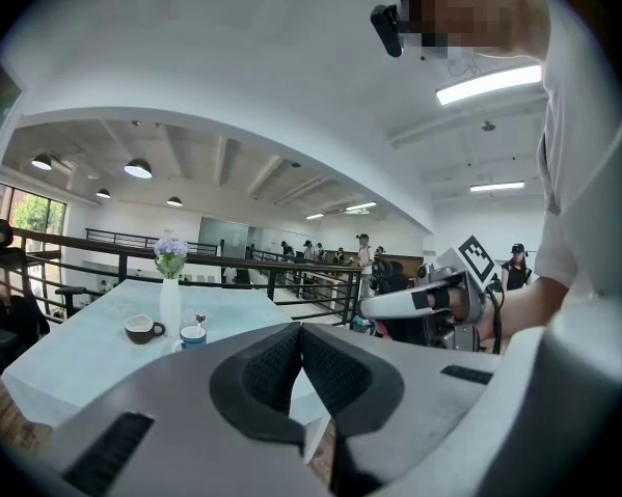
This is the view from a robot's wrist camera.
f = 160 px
Report the depth value at pixel (x=265, y=367). Answer in mm. A rough figure will do.
=> 67 millimeters.
Guess how far pixel (x=344, y=337) is from the lens. Answer in mm. A rough figure will do.
=> 87 millimeters.
Estimate how far from the lens pixel (x=255, y=171) is. Answer in mm. A rough figure will do.
=> 4491 millimeters.
Could you estimate how far pixel (x=371, y=161) is from the camera, in mm? A rough figure will do.
=> 2249 millimeters.
Tell me how far it is between pixel (x=347, y=383) and pixel (x=371, y=161). Answer in mm. A rough figure will do.
=> 2794 millimeters.
How far into the scene is pixel (x=408, y=320), counting from the camera, in mm? A rough figure will do.
=> 168 millimeters.
